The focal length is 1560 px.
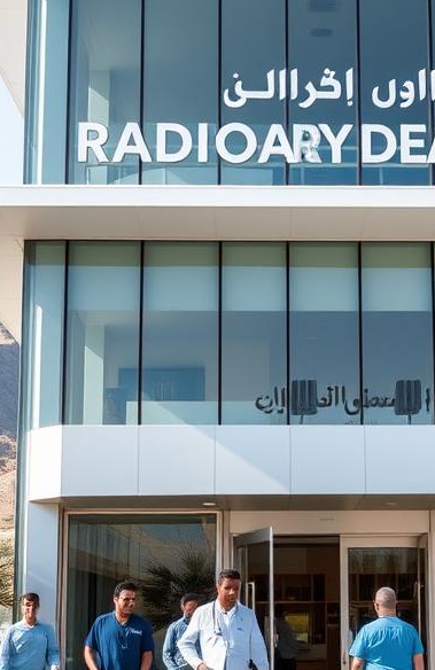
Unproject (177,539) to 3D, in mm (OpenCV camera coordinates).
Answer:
(-511, 2631, 20498)

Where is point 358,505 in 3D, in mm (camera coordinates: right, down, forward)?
(1842, 2215, 20548)

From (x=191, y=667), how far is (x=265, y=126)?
714cm

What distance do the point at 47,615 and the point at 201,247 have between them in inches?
196

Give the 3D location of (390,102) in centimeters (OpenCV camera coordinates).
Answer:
(224, -300, 2002)

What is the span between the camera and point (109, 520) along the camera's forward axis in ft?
67.2

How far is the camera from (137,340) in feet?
65.7

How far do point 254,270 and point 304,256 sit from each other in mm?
689

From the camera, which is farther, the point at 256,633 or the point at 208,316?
the point at 208,316

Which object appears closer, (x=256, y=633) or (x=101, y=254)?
(x=256, y=633)

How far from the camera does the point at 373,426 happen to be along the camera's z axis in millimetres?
19269

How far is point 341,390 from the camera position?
19.8 meters

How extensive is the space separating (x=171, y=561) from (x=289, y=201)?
195 inches

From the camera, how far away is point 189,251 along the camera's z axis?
20350mm

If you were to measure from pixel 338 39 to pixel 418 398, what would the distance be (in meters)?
4.79

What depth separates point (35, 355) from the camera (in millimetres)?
20081

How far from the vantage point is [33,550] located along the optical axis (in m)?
19.7

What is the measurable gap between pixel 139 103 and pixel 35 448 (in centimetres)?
455

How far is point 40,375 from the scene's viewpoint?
19.9m

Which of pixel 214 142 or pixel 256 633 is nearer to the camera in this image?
pixel 256 633

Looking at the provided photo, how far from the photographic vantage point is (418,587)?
68.4ft
